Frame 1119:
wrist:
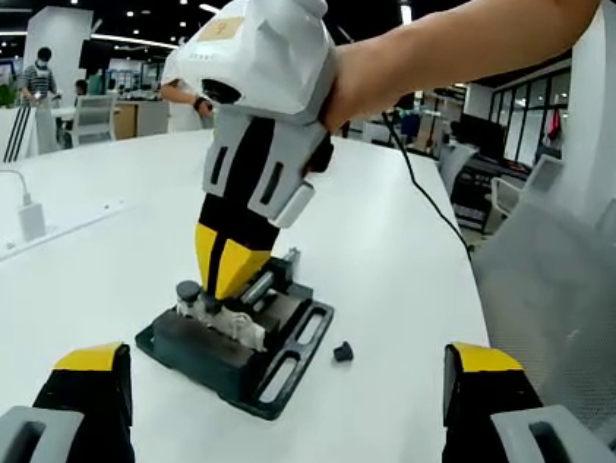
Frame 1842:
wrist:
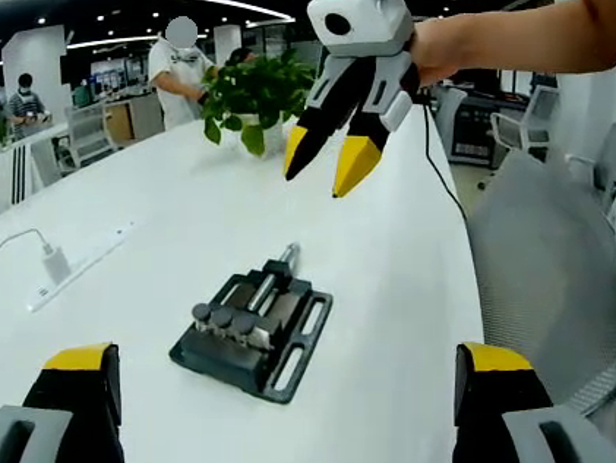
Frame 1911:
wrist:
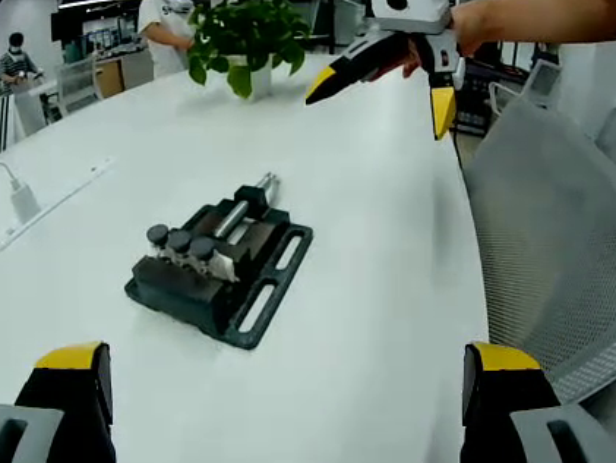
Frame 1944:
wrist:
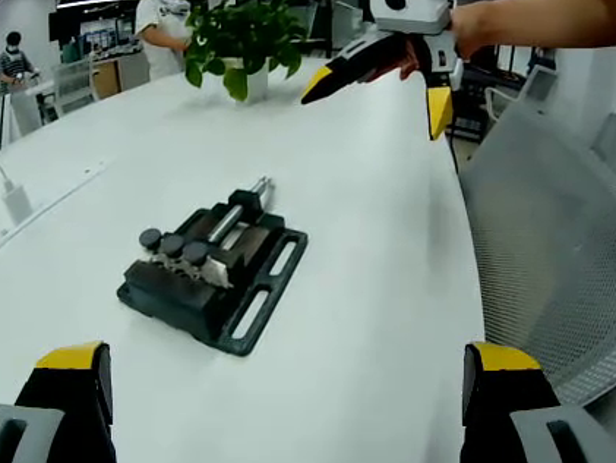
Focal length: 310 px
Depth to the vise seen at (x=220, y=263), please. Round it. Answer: From where the picture was taken, the vise seen at (x=220, y=263) is about 23cm away.
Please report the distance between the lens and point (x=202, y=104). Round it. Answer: The distance between the lens and point (x=202, y=104) is 78cm.
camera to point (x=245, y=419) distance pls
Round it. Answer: The camera sees point (x=245, y=419) at a depth of 17cm.
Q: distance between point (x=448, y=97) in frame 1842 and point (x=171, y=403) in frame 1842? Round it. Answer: The actual distance between point (x=448, y=97) in frame 1842 and point (x=171, y=403) in frame 1842 is close to 322cm.
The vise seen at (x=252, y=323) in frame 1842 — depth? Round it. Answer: Looking through the camera, the vise seen at (x=252, y=323) in frame 1842 is about 26cm away.
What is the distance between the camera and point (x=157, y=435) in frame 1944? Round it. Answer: The distance between the camera and point (x=157, y=435) in frame 1944 comes out to 15cm.
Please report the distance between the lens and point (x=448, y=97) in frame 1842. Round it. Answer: The estimated depth of point (x=448, y=97) in frame 1842 from the camera is 265cm.
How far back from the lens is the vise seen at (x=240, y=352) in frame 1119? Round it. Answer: The distance between the lens and the vise seen at (x=240, y=352) in frame 1119 is 20cm.
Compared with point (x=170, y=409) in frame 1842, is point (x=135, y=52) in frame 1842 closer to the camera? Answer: Nope
